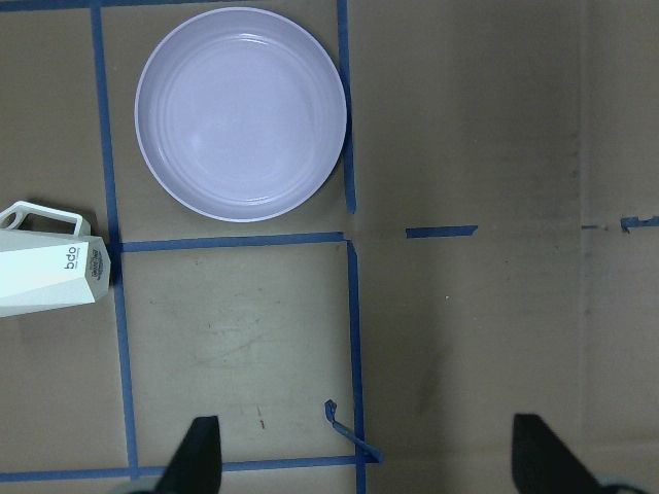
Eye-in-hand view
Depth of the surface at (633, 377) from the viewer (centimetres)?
The camera is 51.0 cm from the surface at (633, 377).
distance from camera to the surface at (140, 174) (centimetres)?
It's about 47.8 cm away.
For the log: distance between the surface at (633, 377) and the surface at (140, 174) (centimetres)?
About 55.9 cm apart.
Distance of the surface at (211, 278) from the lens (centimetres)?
The surface at (211, 278) sits about 48.9 cm away.
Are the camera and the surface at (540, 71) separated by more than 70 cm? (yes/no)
no
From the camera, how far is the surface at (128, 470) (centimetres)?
Somewhere near 50.6 cm.
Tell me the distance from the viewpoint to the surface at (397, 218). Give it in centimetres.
Its depth is about 48.7 cm.
